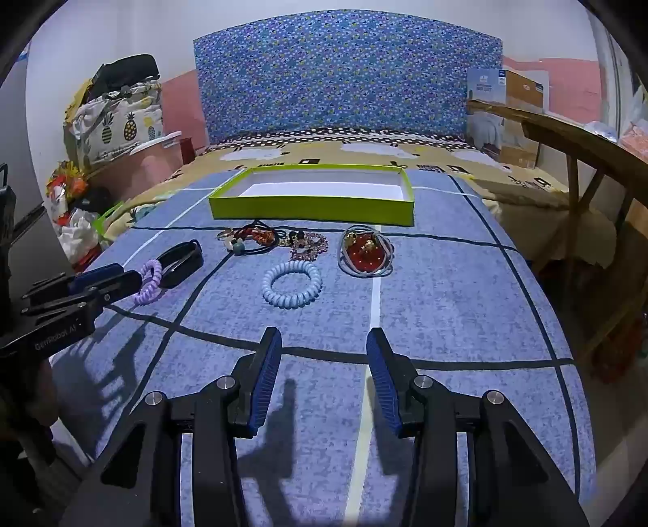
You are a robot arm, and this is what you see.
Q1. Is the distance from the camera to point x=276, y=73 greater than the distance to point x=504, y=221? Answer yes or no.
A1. yes

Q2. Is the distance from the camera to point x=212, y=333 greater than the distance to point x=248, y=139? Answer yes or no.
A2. no

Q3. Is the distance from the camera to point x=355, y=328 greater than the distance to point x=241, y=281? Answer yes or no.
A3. no

